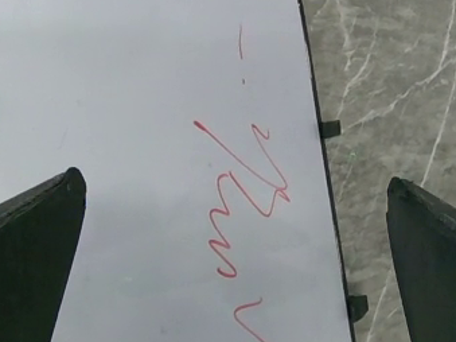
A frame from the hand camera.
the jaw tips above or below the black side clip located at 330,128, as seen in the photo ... Below.
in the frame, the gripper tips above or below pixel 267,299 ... Above.
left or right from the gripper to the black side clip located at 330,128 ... Right.
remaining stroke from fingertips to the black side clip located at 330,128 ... 18.8cm.
